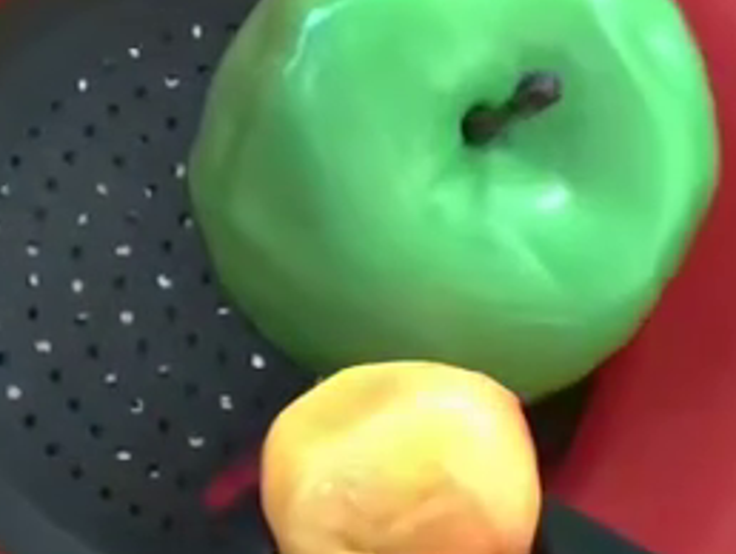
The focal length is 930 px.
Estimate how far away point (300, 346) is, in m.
0.130
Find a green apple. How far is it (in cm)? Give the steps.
Pixel: (455, 138)
Endpoints: (208, 102), (713, 176)
Apparent size = √((713 - 208)² + (176 - 102)²) = 510 px
Physical size ≈ 7.0 cm
Distance = focal length × physical size / apparent size = 930 × 7.0 / 510 = 12.8 cm
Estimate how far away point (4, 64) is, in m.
0.169
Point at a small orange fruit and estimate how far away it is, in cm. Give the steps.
Pixel: (397, 501)
Endpoints: (262, 490), (537, 517)
Apparent size = √((537 - 262)² + (517 - 490)²) = 276 px
Physical size ≈ 2.7 cm
Distance = focal length × physical size / apparent size = 930 × 2.7 / 276 = 9.1 cm
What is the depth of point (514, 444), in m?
0.090
